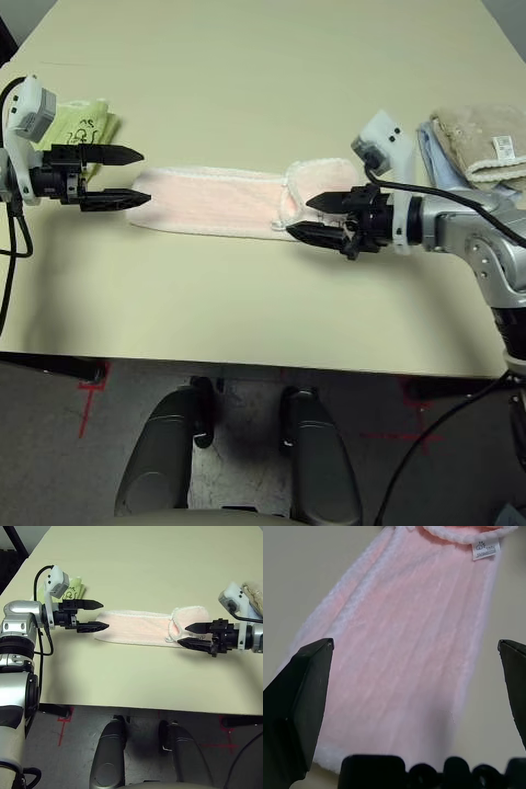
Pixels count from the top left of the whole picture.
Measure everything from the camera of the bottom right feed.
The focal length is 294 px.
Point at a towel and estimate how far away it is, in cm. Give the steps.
Location: (411, 624)
Opposite edges: (326, 596), (480, 643)
Span in the image = sqrt((480 - 326)^2 + (643 - 596)^2) = 161 px
Real span: about 13.1 cm
Depth = focal length * real span / span in the image = 294 * 13.1 / 161 = 23.9 cm
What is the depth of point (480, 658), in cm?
21.7
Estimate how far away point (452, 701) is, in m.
0.19
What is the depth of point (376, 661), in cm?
21.1
